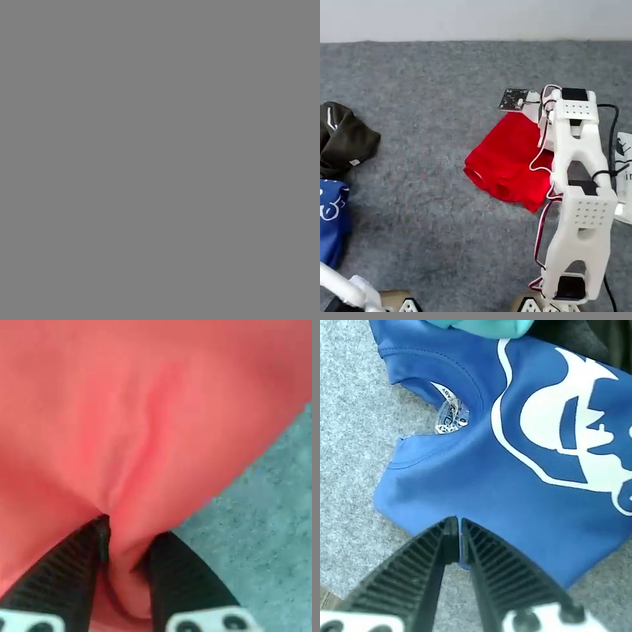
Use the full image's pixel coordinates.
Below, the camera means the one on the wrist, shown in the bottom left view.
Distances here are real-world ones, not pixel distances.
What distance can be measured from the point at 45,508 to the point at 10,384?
5.2 centimetres

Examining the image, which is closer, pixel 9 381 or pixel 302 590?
pixel 9 381

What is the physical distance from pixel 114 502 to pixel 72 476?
0.067 feet

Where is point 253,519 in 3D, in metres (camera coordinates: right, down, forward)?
(0.048, 0.021, 0.148)

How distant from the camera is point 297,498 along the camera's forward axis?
14.7 centimetres

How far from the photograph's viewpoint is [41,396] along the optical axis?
111 mm

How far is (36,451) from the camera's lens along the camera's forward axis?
117 millimetres

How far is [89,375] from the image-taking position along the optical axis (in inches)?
4.32

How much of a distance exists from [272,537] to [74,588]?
108mm

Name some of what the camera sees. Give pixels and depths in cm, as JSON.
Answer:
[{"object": "red shirt", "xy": [93, 417], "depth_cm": 11.4}]

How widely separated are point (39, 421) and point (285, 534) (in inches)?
5.11

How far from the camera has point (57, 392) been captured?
111mm

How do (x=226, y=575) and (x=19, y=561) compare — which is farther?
(x=226, y=575)

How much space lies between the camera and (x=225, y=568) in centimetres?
15.8

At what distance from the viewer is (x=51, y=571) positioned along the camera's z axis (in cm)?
9.3

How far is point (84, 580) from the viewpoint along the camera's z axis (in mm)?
92

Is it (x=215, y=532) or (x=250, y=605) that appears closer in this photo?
(x=215, y=532)

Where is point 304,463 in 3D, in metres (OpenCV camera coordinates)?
(0.069, -0.006, 0.140)
